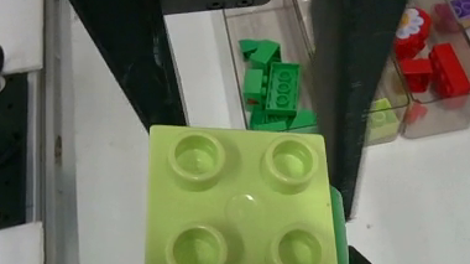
Would it be false to say the small green lego at column 283, row 74 is to the right of the small red lego at column 416, row 68 from the camera's view? -> yes
Taking max over x of the image's centre point and the small red lego at column 416, row 68, which would be picked, the centre or the object? -> the object
